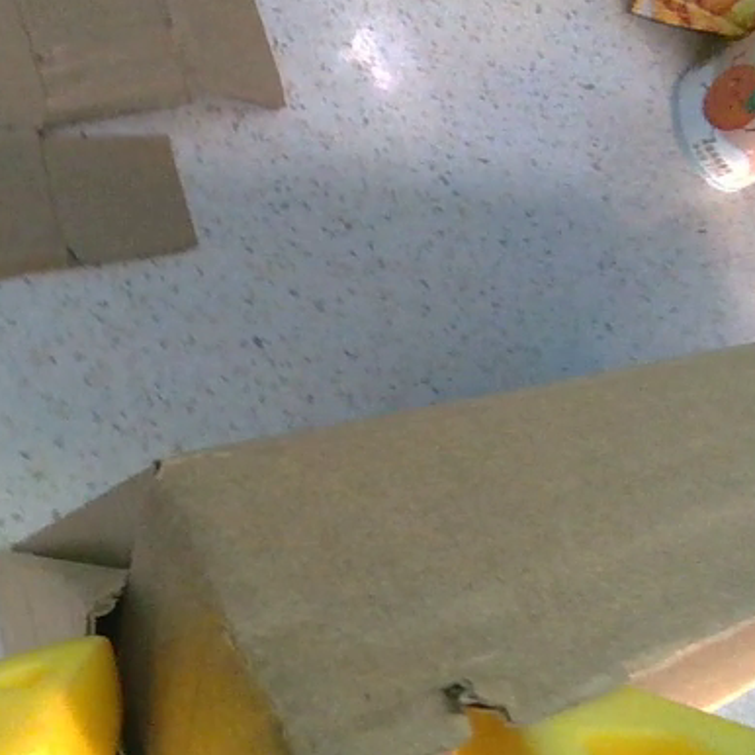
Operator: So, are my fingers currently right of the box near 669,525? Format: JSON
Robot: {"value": false}
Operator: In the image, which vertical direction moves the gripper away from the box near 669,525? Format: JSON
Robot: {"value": "down"}
